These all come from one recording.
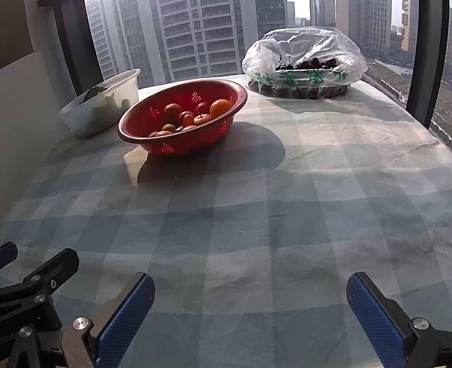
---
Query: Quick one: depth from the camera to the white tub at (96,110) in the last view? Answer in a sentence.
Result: The range from the camera to the white tub at (96,110) in the last view is 42.1 cm.
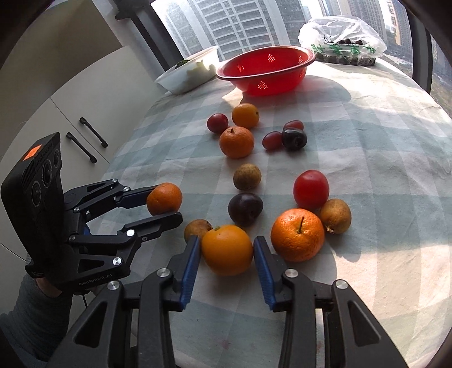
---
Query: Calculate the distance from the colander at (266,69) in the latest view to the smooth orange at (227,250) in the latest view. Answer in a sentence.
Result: The estimated distance from the smooth orange at (227,250) in the latest view to the colander at (266,69) in the latest view is 40.0 cm.
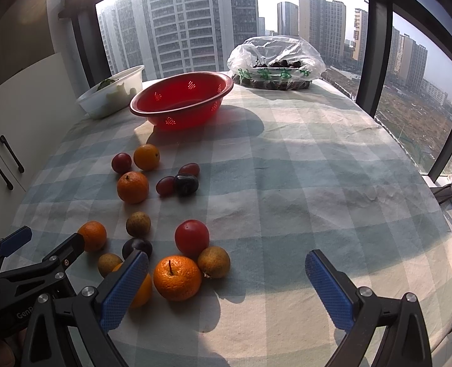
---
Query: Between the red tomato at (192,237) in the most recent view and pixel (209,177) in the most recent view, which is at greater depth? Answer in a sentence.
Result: In terms of distance to the camera, between the red tomato at (192,237) in the most recent view and pixel (209,177) in the most recent view the larger belongs to pixel (209,177) in the most recent view.
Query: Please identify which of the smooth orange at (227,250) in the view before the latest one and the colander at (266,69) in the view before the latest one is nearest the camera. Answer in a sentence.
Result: When the smooth orange at (227,250) in the view before the latest one and the colander at (266,69) in the view before the latest one are compared by distance to the camera, the closer is the smooth orange.
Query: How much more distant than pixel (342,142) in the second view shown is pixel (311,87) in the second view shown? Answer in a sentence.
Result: The front-to-back separation from pixel (342,142) in the second view shown back to pixel (311,87) in the second view shown is 8.2 cm.
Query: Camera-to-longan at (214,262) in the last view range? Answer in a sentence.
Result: From where the picture was taken, the longan at (214,262) in the last view is about 13.8 cm away.
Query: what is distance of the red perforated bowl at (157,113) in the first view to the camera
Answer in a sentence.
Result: The red perforated bowl at (157,113) in the first view appears at a camera distance of 39.4 cm.
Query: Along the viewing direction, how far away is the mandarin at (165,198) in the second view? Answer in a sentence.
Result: Looking through the camera, the mandarin at (165,198) in the second view is about 15.0 cm away.
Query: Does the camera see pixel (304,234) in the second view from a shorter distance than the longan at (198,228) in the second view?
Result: Yes.
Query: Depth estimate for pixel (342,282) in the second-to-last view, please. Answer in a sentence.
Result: As far as I can tell, pixel (342,282) in the second-to-last view is 6.4 cm from the camera.
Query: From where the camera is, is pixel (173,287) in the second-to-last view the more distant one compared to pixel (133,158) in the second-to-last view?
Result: No.
